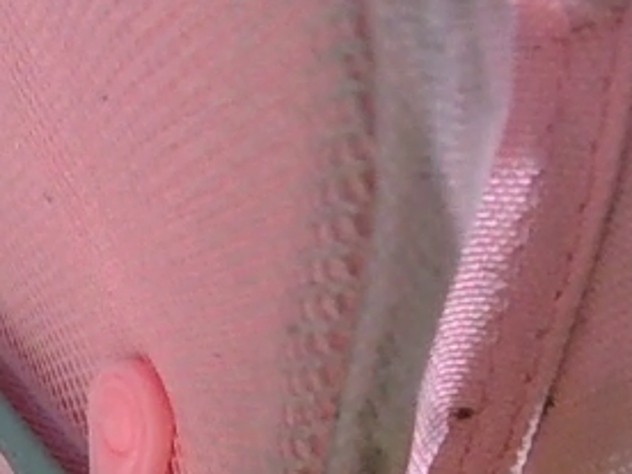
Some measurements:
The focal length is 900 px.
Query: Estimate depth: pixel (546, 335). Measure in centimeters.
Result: Approximately 10.5 centimeters.
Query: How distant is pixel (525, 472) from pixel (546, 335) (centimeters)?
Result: It's about 1.8 centimeters.
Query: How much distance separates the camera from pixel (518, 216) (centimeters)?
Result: It's roughly 10.1 centimeters from the lens.
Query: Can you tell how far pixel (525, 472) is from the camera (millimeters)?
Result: Roughly 110 millimeters from the viewpoint.
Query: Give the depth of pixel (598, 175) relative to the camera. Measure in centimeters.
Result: Looks like 9.7 centimeters.
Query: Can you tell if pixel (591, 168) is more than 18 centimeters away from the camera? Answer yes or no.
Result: no
